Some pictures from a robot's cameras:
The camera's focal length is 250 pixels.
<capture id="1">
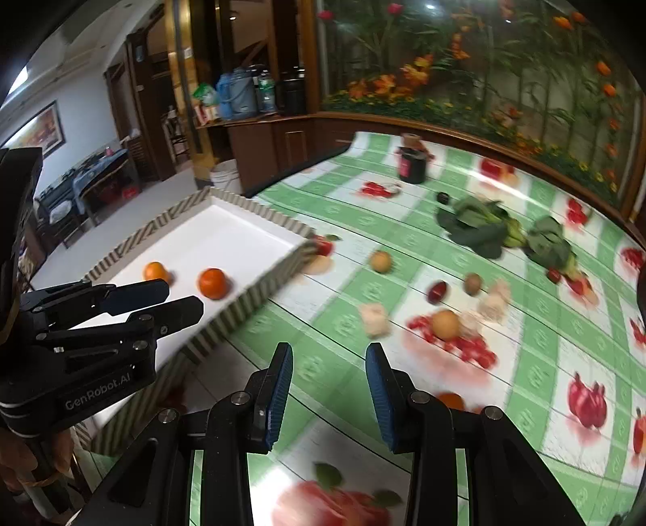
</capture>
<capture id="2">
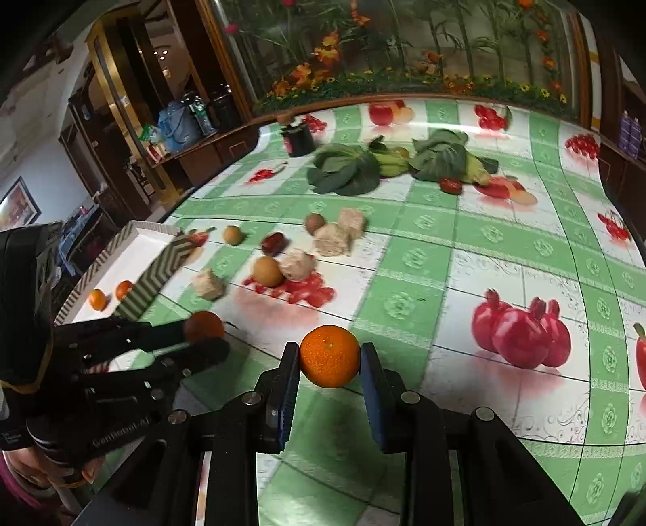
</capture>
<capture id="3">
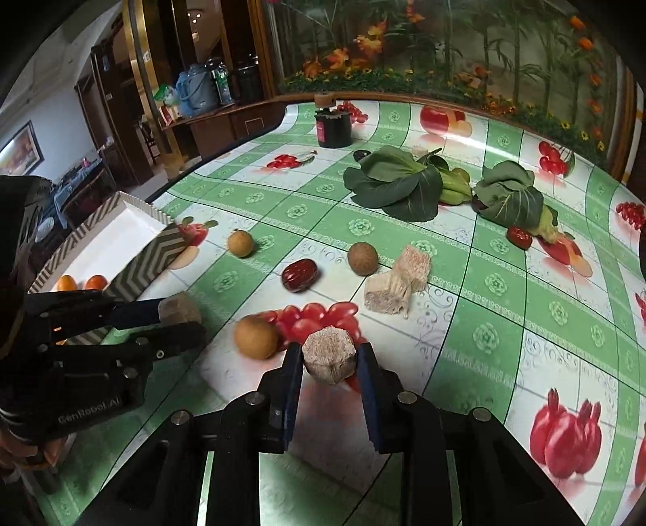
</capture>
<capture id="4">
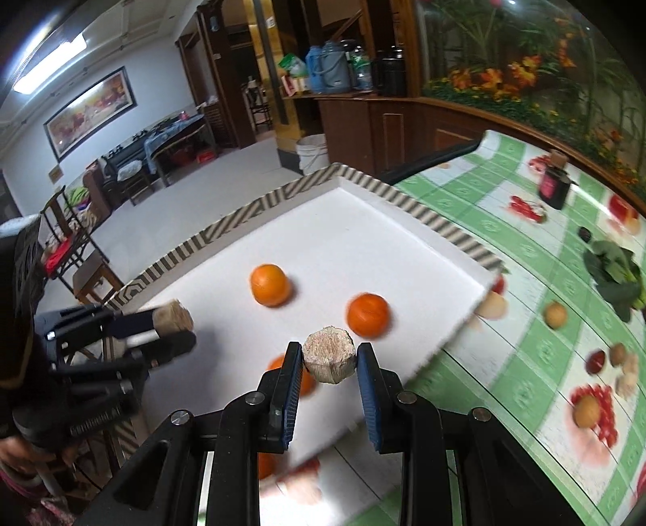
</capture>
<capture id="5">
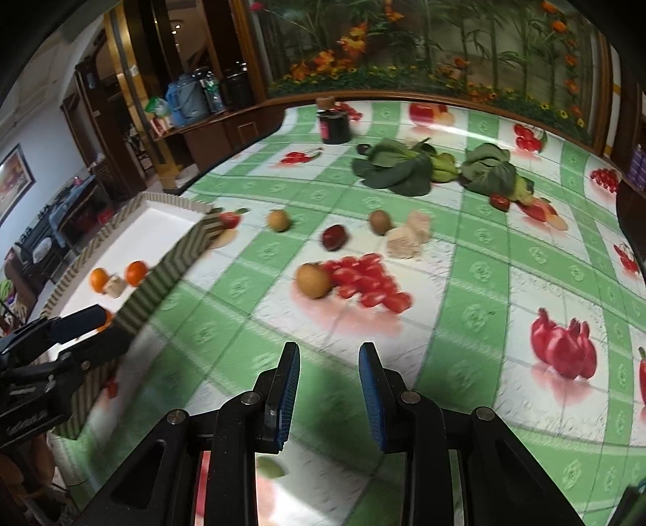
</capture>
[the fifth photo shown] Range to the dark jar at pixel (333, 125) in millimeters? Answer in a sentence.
The dark jar at pixel (333, 125) appears at a camera distance of 375 mm.
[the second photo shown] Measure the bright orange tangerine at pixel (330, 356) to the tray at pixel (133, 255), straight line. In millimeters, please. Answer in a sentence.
Measured in 3D, the distance from the bright orange tangerine at pixel (330, 356) to the tray at pixel (133, 255) is 429 mm.
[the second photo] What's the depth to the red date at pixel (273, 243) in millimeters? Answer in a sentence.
The distance between the camera and the red date at pixel (273, 243) comes out to 237 mm.
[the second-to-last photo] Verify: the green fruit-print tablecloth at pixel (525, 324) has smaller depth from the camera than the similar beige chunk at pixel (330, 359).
nope
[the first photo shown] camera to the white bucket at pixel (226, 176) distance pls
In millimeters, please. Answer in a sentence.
The white bucket at pixel (226, 176) appears at a camera distance of 1655 mm.
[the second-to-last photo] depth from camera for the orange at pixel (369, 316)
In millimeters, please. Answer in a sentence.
Looking through the camera, the orange at pixel (369, 316) is about 169 mm away.
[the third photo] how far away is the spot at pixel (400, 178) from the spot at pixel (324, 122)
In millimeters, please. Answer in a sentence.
The spot at pixel (324, 122) and the spot at pixel (400, 178) sit about 187 mm from each other.
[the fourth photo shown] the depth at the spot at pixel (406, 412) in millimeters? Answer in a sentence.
Seen from the camera, the spot at pixel (406, 412) lies at a depth of 70 mm.
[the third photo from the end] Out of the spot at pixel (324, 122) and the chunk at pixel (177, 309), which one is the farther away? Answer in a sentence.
Of the pair the spot at pixel (324, 122) and the chunk at pixel (177, 309), the one farther out is the spot at pixel (324, 122).
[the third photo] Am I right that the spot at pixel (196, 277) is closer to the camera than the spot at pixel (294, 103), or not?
yep
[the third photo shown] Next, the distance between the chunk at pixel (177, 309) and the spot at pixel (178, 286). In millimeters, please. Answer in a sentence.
Between the chunk at pixel (177, 309) and the spot at pixel (178, 286), the distance is 68 mm.
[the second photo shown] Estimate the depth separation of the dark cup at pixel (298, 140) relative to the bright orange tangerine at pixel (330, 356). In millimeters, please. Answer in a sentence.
Taking the bright orange tangerine at pixel (330, 356) as the reference, the dark cup at pixel (298, 140) is farther away by 300 mm.
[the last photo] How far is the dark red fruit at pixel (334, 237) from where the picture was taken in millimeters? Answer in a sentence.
Along the camera's viewing axis, the dark red fruit at pixel (334, 237) is 216 mm out.
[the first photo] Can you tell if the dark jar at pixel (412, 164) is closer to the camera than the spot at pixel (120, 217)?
yep
